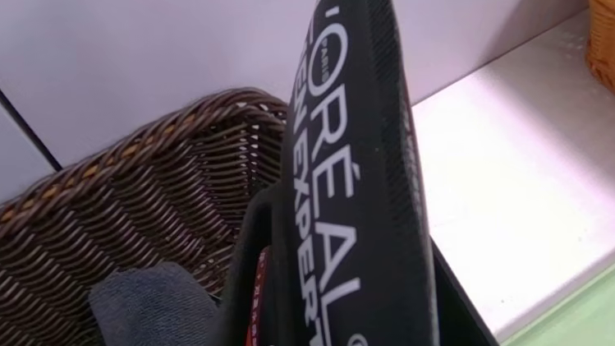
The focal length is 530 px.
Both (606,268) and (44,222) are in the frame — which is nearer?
(44,222)

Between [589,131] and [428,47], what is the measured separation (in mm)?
130

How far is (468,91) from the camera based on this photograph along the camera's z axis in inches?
15.99

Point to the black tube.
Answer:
[347, 170]

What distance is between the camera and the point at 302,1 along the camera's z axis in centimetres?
26.8

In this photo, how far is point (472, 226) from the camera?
34.6cm

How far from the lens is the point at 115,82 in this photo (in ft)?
0.778

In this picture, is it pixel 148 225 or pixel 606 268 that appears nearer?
pixel 148 225

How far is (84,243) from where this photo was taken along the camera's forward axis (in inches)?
10.60

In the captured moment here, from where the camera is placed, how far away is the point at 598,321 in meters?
0.304

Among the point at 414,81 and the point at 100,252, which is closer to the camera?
the point at 100,252

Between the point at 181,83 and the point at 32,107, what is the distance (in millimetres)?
68

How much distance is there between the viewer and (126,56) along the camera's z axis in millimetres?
232

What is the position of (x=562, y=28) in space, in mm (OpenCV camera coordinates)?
(199, -112, 432)

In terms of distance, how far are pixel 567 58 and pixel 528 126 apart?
7.3 cm

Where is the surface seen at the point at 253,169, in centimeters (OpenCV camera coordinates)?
(-3.0, -0.1, 29.1)

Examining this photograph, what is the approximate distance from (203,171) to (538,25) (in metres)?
0.288

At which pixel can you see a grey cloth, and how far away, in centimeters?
(154,335), 23.4 centimeters

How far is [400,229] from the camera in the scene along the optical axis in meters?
0.066
